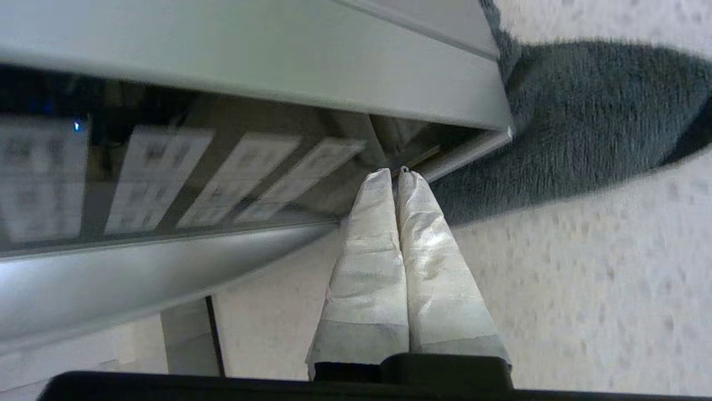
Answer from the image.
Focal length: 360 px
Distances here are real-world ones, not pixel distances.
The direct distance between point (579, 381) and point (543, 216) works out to 6 cm.
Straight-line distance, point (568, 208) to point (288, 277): 20 cm.
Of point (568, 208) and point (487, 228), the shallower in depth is point (568, 208).
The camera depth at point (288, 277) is 28 cm.
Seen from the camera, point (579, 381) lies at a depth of 14 cm.
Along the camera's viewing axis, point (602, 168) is 12 cm out.
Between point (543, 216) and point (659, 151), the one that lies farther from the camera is point (543, 216).
